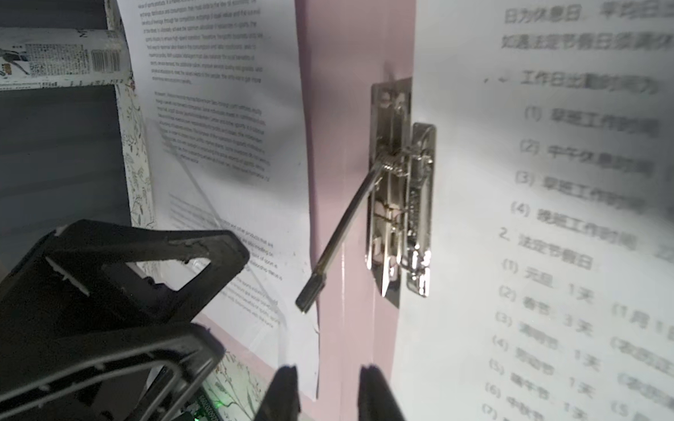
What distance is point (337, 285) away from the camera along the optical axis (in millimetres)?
217

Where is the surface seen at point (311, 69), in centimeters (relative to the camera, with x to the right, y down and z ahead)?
(-1.3, -6.7, 18.7)

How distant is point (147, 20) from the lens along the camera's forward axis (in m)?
0.311

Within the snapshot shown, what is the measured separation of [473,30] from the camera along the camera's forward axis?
12.1cm

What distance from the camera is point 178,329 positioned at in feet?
0.384

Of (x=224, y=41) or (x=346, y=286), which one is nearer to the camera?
(x=346, y=286)

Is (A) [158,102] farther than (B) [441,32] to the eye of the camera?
Yes

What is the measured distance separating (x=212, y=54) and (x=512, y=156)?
7.99 inches

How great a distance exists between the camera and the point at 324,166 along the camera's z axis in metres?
0.200

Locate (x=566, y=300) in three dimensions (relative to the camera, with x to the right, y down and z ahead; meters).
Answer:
(0.071, 0.025, 0.124)

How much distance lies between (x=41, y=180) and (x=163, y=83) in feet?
1.117

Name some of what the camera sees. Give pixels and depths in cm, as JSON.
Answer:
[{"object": "metal clip", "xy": [405, 201], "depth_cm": 15.8}, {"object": "English-text sheet", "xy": [216, 41], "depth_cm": 23.9}]

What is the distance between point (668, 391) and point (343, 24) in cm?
16.0

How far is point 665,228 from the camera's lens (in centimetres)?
10.2

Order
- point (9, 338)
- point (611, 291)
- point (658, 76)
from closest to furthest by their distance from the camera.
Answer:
1. point (658, 76)
2. point (611, 291)
3. point (9, 338)

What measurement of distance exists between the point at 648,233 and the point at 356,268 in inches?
4.84

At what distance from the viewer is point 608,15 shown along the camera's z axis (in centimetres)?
9.5

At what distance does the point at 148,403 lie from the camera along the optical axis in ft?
0.421
